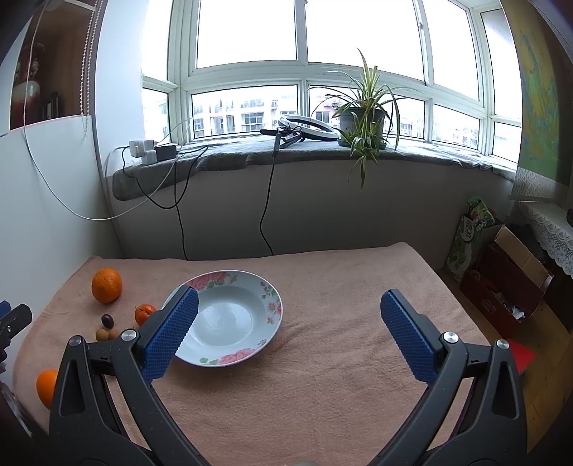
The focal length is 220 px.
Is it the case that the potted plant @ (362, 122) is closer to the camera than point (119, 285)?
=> No.
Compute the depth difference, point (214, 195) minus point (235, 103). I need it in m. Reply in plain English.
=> Estimated -0.599 metres.
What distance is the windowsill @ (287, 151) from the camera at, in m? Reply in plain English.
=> Estimated at 0.502 metres.
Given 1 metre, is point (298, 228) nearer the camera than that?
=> Yes.
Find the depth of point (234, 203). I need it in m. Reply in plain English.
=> About 0.536 metres.
